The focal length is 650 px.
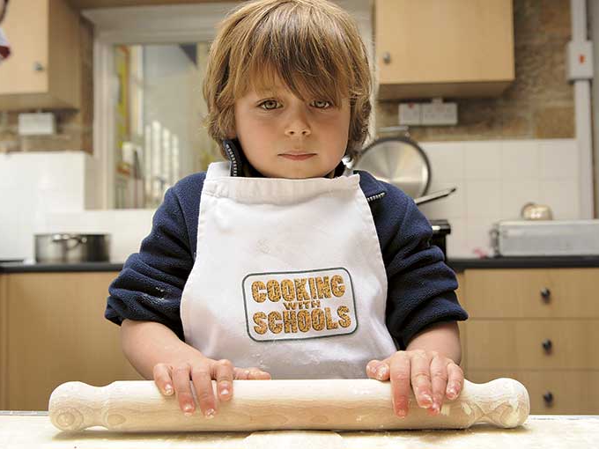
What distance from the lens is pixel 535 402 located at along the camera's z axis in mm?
2229

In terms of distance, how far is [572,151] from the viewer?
112 inches

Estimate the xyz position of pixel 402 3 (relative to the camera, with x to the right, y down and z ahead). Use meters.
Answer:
(0.41, -0.89, 2.62)

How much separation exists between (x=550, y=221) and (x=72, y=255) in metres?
1.83

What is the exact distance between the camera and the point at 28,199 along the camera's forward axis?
10.0 ft

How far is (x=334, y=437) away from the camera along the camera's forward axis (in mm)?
484

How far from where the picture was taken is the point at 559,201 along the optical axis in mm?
2847

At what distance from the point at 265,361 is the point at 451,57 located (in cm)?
210

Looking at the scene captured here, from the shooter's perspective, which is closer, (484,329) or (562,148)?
(484,329)

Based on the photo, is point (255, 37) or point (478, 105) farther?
point (478, 105)

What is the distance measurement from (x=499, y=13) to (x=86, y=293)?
1.95m

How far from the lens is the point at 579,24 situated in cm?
285

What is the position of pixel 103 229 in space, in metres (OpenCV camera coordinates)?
(-0.90, 0.02, 2.98)

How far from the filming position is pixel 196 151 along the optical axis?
3.18m

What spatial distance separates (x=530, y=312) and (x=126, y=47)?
90.6 inches

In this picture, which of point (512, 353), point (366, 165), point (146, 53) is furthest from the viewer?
point (146, 53)

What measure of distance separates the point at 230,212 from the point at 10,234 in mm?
2565

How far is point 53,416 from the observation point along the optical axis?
1.68 feet

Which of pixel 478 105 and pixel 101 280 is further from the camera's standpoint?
pixel 478 105

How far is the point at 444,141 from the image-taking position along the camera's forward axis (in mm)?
2890

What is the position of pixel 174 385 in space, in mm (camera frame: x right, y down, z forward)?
(-104, 134, 543)

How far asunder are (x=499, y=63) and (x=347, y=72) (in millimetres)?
1983

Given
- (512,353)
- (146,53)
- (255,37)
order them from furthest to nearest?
(146,53), (512,353), (255,37)
